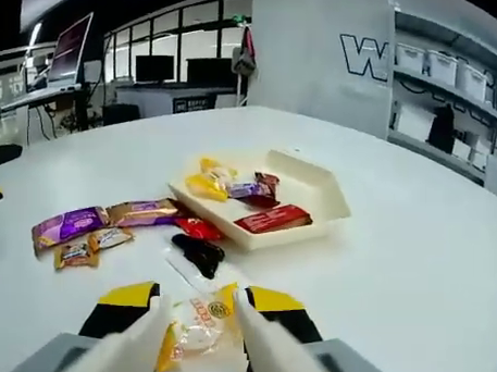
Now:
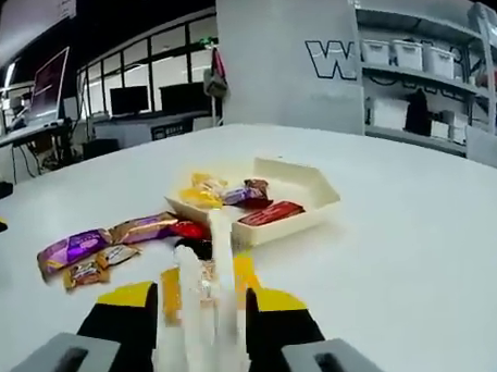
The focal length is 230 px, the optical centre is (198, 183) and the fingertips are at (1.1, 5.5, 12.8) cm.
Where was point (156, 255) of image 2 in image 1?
[149, 243]
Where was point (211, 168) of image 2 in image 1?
[222, 155]
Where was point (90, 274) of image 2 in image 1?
[79, 256]
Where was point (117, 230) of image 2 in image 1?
[114, 210]
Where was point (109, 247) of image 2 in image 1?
[103, 229]
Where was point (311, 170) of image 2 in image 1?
[326, 172]
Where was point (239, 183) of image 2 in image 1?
[250, 174]
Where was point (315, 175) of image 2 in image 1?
[329, 179]
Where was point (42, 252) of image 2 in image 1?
[37, 227]
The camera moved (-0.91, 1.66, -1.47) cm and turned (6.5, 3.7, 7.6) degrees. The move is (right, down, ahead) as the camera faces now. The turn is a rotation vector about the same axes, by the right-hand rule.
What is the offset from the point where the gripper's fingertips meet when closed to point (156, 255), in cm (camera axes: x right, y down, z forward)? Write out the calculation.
In image 1: (149, 243)
Lens distortion: small
With the camera's turn undone = (149, 243) rotated by (-6.5, -3.7, -7.6) degrees = (142, 280)
Parallax in y = 280 - 255 = 25 px
Pixels from centre = 280 - 183 = 97 px
Depth = (focal length * move down - pixels from centre * move ahead) / parallax = (230 * 1.66 - 97 * (-1.47)) / 25 = (381.8 - (-142.59)) / 25 = 524.39 / 25 = 21.0 cm
Right of the camera ≈ -4.1 cm
Down from the camera ≈ 6.8 cm
From the fingertips = (right, down, depth) - fingertips = (-4.1, 6.8, 21.0) - (1.1, 5.5, 12.8) = (-5.2, 1.3, 8.2) cm
Between the fingers? no
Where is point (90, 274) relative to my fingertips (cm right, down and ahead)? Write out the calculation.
In image 1: (79, 256)
Lens distortion: noticeable, but triangulation still works here
With the camera's turn undone = (79, 256) rotated by (-6.5, -3.7, -7.6) degrees = (67, 307)
Parallax in y = 307 - 274 = 33 px
Pixels from centre = 307 - 183 = 124 px
Depth = (focal length * move down - pixels from centre * move ahead) / parallax = (230 * 1.66 - 124 * (-1.47)) / 33 = (381.8 - (-182.28)) / 33 = 564.08 / 33 = 17.1 cm
Right of the camera ≈ -9.3 cm
Down from the camera ≈ 7.8 cm
From the fingertips = (right, down, depth) - fingertips = (-9.3, 7.8, 17.1) - (1.1, 5.5, 12.8) = (-10.4, 2.3, 4.3) cm
Between the fingers? no
